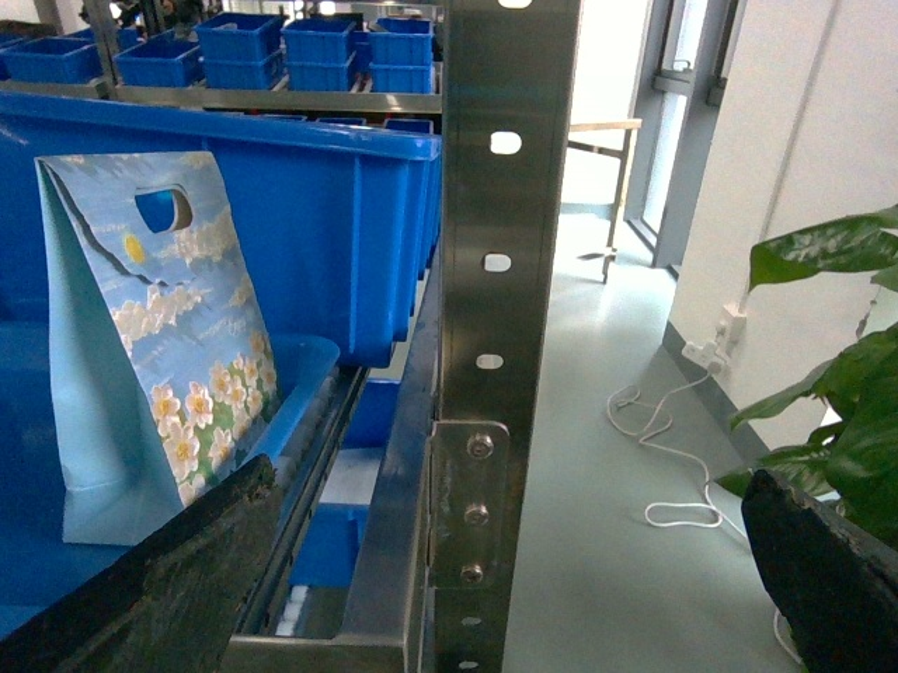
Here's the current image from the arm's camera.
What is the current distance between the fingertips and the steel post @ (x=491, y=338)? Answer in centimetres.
That's about 17 centimetres.
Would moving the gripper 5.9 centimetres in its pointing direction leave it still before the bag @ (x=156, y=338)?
Yes
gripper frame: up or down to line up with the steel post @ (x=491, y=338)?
In the gripper's own frame, pointing straight at the steel post @ (x=491, y=338) requires the gripper to move down.
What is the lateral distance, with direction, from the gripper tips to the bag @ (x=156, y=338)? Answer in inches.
For the bag @ (x=156, y=338): 5 inches to the left.
